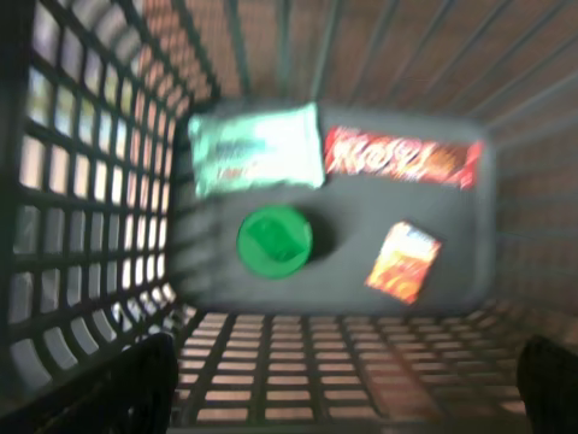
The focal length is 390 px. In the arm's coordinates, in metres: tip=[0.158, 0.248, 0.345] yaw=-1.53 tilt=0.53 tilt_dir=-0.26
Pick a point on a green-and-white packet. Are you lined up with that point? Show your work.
Green-and-white packet: at (253, 147)
Going straight down, the gripper lands at: (293, 268)
Gap right in the image ≈ -0.040 m
Gap up in the image ≈ 0.117 m
Image right, in the arm's axes = (cos(yaw), sin(yaw)) = (cos(-1.53), sin(-1.53)) = (0.041, -0.999)
Image up, in the arm's axes = (-sin(yaw), cos(yaw)) = (0.999, 0.041)
Move = gap right × image right + gap up × image up = -0.040 × (0.041, -0.999) + 0.117 × (0.999, 0.041) = (0.115, 0.045) m
Target = tip + move = (0.158, 0.248) + (0.115, 0.045) = (0.273, 0.293) m
Length of the move = √(0.115² + 0.045²) = 0.123 m
Lined up (within 0.02 m)? 0.123 ≥ 0.02, so no
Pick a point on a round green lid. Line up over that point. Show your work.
Round green lid: at (275, 241)
Going straight down, the gripper lands at: (293, 268)
Gap right in the image ≈ -0.016 m
Gap up in the image ≈ 0.023 m
Image right, in the arm's axes = (cos(yaw), sin(yaw)) = (cos(-1.53), sin(-1.53)) = (0.041, -0.999)
Image up, in the arm's axes = (-sin(yaw), cos(yaw)) = (0.999, 0.041)
Move = gap right × image right + gap up × image up = -0.016 × (0.041, -0.999) + 0.023 × (0.999, 0.041) = (0.022, 0.017) m
Target = tip + move = (0.158, 0.248) + (0.022, 0.017) = (0.180, 0.265) m
Length of the move = √(0.022² + 0.017²) = 0.028 m
Lined up already (within 0.02 m)? 0.028 ≥ 0.02, so no
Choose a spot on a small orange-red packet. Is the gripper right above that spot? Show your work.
Small orange-red packet: at (405, 261)
Going straight down, the gripper lands at: (293, 268)
Gap right in the image ≈ 0.119 m
Gap up in the image ≈ 0.003 m
Image right, in the arm's axes = (cos(yaw), sin(yaw)) = (cos(-1.53), sin(-1.53)) = (0.041, -0.999)
Image up, in the arm's axes = (-sin(yaw), cos(yaw)) = (0.999, 0.041)
Move = gap right × image right + gap up × image up = 0.119 × (0.041, -0.999) + 0.003 × (0.999, 0.041) = (0.008, -0.119) m
Target = tip + move = (0.158, 0.248) + (0.008, -0.119) = (0.166, 0.129) m
Length of the move = √(0.008² + (-0.119)²) = 0.119 m
Lined up (within 0.02 m)? 0.119 ≥ 0.02, so no
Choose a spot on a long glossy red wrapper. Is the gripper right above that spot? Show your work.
Long glossy red wrapper: at (402, 157)
Going straight down, the gripper lands at: (293, 268)
Gap right in the image ≈ 0.120 m
Gap up in the image ≈ 0.116 m
Image right, in the arm's axes = (cos(yaw), sin(yaw)) = (cos(-1.53), sin(-1.53)) = (0.041, -0.999)
Image up, in the arm's axes = (-sin(yaw), cos(yaw)) = (0.999, 0.041)
Move = gap right × image right + gap up × image up = 0.120 × (0.041, -0.999) + 0.116 × (0.999, 0.041) = (0.121, -0.115) m
Target = tip + move = (0.158, 0.248) + (0.121, -0.115) = (0.279, 0.133) m
Length of the move = √(0.121² + (-0.115)²) = 0.167 m
Lined up (within 0.02 m)? 0.167 ≥ 0.02, so no
